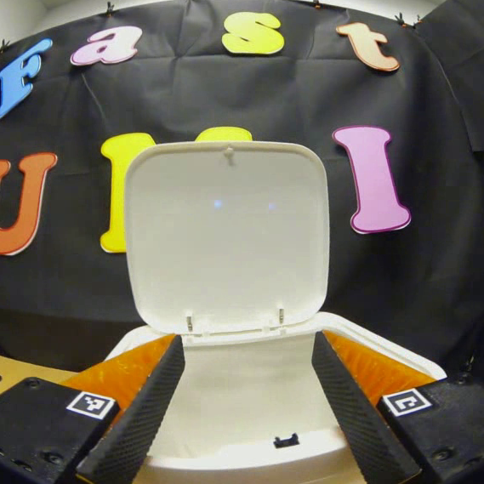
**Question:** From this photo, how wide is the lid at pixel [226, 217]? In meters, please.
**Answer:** 0.187m

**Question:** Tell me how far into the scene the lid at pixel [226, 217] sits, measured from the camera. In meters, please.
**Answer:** 0.234m

